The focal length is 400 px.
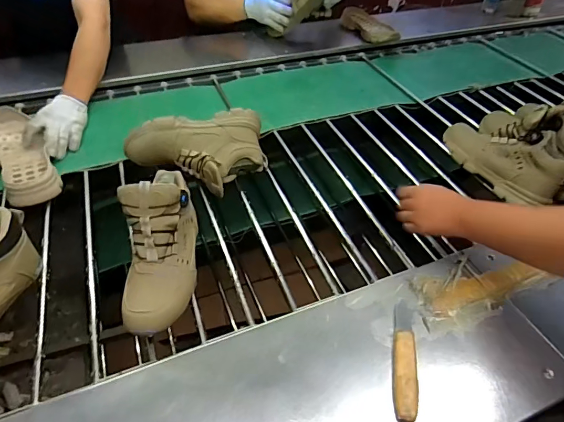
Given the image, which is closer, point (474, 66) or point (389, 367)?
point (389, 367)

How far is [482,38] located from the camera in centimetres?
141.3

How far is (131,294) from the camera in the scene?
0.569 meters

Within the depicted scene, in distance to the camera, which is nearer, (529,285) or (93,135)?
(529,285)

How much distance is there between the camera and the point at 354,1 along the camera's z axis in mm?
2602

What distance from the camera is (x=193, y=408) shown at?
474 mm

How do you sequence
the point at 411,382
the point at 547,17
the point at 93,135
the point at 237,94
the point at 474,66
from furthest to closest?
the point at 547,17 > the point at 474,66 > the point at 237,94 > the point at 93,135 > the point at 411,382

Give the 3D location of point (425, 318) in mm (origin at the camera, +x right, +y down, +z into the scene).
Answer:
(200, 151, 556)

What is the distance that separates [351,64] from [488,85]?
1.312ft

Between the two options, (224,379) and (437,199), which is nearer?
(224,379)

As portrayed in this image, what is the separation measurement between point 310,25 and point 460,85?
28.40 inches

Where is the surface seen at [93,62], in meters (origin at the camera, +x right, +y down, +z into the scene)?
(-0.470, -0.372, 1.021)

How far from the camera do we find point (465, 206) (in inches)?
22.89

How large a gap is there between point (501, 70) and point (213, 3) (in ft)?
3.097

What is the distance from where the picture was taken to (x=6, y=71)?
1210mm

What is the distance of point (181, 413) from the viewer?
18.52 inches

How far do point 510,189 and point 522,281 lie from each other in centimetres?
23.0

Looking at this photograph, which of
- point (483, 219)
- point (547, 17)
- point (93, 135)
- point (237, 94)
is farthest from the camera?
point (547, 17)

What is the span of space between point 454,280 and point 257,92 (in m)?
0.741

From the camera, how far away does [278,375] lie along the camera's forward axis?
1.646ft

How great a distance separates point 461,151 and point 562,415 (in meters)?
0.843

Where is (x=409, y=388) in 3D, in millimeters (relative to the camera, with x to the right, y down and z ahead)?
(152, 211, 476)

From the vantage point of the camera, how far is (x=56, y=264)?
95.9cm
